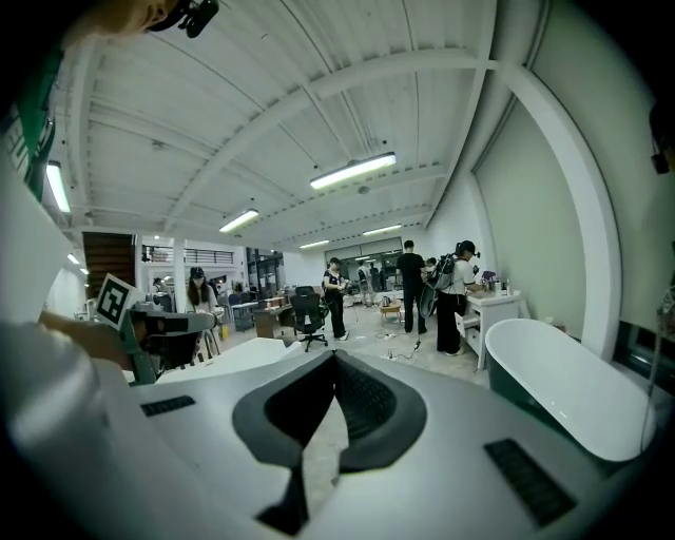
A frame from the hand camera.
The estimated depth of pixel (231, 300) from the camera is four hundred seventy-three centimetres.
In this image, the depth of pixel (421, 158) is roughly two hundred three centimetres.
A string stretched from pixel (398, 140) to pixel (419, 262) would measure one hundred ninety-four centimetres.
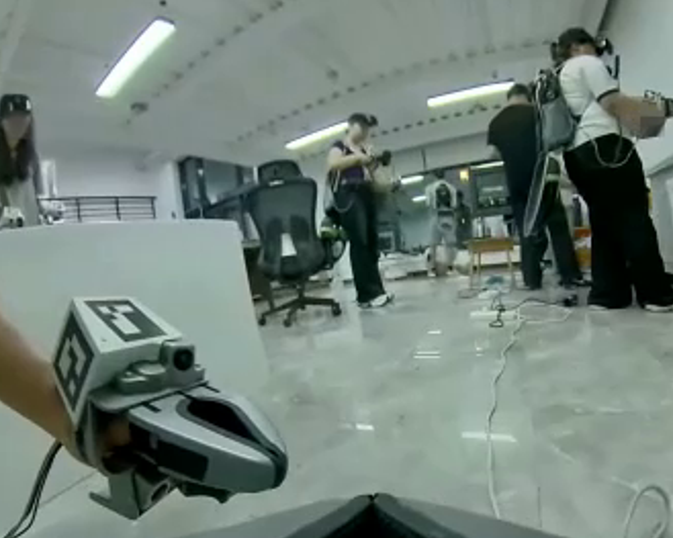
The estimated depth of pixel (158, 475) from the camera is eighteen centimetres.
In this image, the depth of pixel (367, 397) is roughly seventy-five centimetres.
A string stretched from pixel (496, 342) to pixel (226, 91) would measure four hundred thirty-four centimetres.
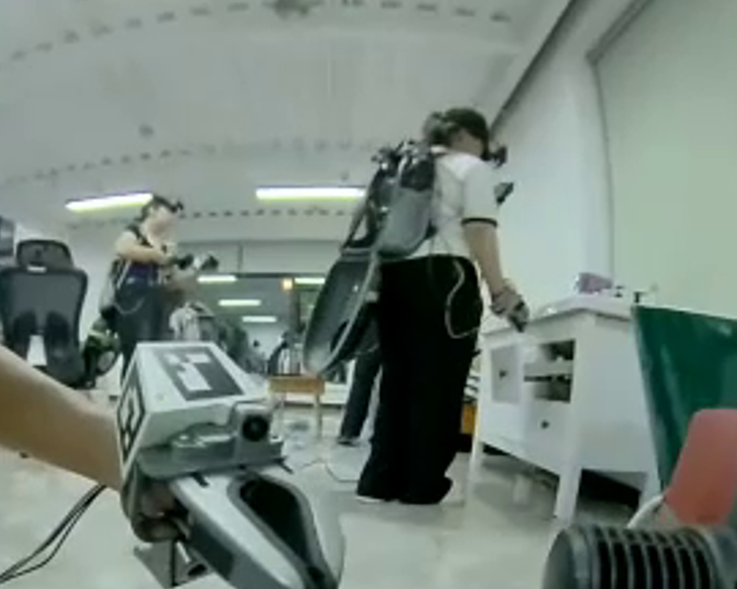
The estimated depth of pixel (648, 383) from the camera is eighty-one centimetres.
In this image, the depth of pixel (533, 552) is roughly ninety-nine centimetres.
A string stretched from pixel (604, 219) to pixel (533, 552) would measure one hundred ninety-five centimetres.
